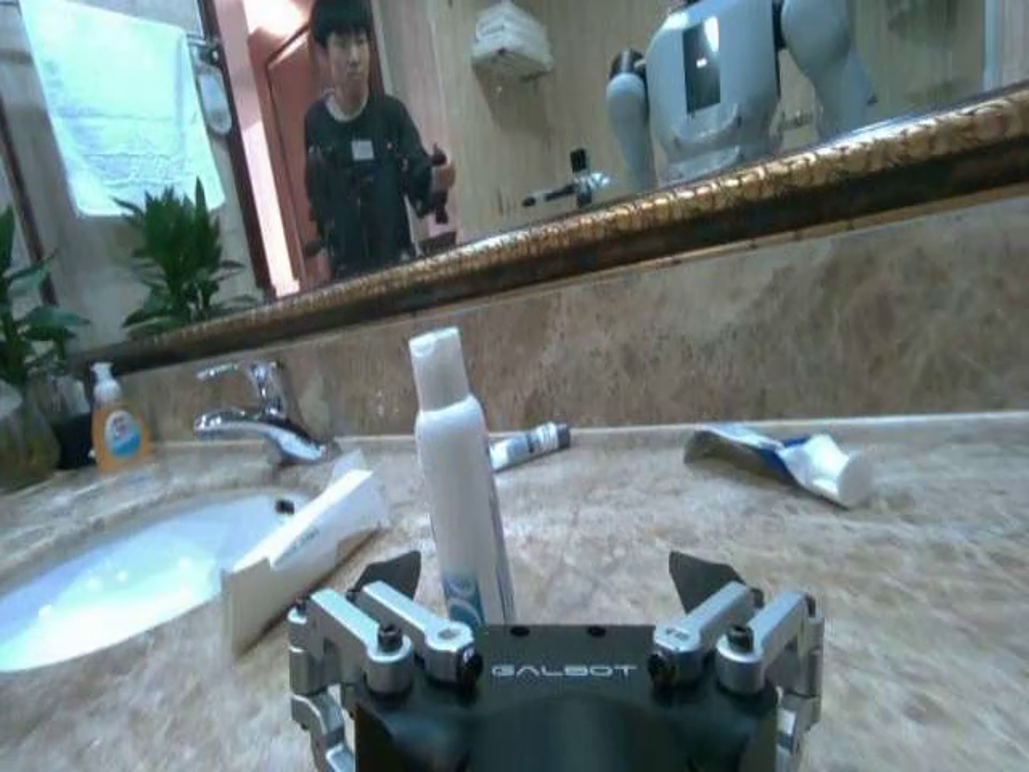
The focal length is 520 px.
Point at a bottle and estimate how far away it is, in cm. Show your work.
Position in the image: (452, 438)
Endpoints: (426, 484), (493, 473)
Size in the image = √((493 - 426)² + (484 - 473)²) = 68 px
Actual size ≈ 3.7 cm
Depth = focal length × actual size / size in the image = 520 × 3.7 / 68 = 28.3 cm
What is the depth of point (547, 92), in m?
3.101
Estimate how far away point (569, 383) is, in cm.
59.1
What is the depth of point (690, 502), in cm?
39.5
